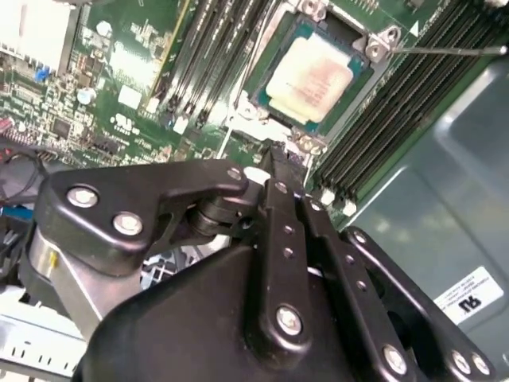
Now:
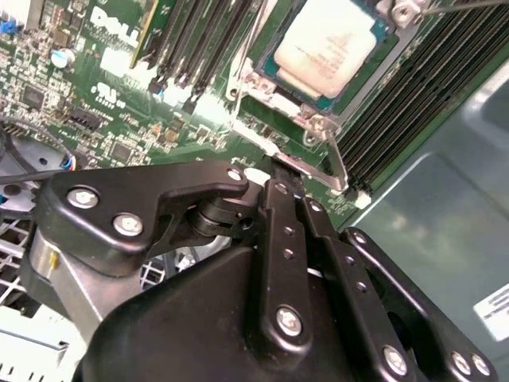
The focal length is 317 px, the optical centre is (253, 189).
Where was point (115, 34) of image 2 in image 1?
[130, 74]
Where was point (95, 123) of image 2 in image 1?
[114, 148]
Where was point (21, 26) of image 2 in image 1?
[53, 72]
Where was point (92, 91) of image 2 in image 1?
[111, 121]
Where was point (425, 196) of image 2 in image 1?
[402, 205]
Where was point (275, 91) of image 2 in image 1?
[268, 117]
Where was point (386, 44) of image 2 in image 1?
[362, 76]
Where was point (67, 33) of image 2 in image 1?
[90, 75]
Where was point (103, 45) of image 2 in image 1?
[120, 84]
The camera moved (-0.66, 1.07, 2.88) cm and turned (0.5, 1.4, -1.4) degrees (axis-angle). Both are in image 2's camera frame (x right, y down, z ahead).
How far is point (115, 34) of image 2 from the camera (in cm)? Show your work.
Match in image 1: (130, 74)
Lens distortion: small
Without the rotation = (130, 74) rotated by (-0.5, -1.4, 1.4) degrees = (124, 73)
Disparity in y = 73 − 34 = 39 px
Pixels from centre = 73 − 189 = -116 px
Depth = (focal length × move down − pixels from centre × move ahead) ÷ disparity = (317 × 1.07 − (-116) × 2.88) ÷ 39 = (339.19 − (-334.08)) ÷ 39 = 673.27 ÷ 39 = 17.3 cm
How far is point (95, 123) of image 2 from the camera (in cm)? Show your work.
Match in image 1: (114, 148)
Lens distortion: small
Without the rotation = (114, 148) rotated by (-0.5, -1.4, 1.4) degrees = (106, 147)
Disparity in y = 147 − 123 = 24 px
Pixels from centre = 147 − 189 = -42 px
Depth = (focal length × move down − pixels from centre × move ahead) ÷ disparity = (317 × 1.07 − (-42) × 2.88) ÷ 24 = (339.19 − (-120.96)) ÷ 24 = 460.15 ÷ 24 = 19.2 cm
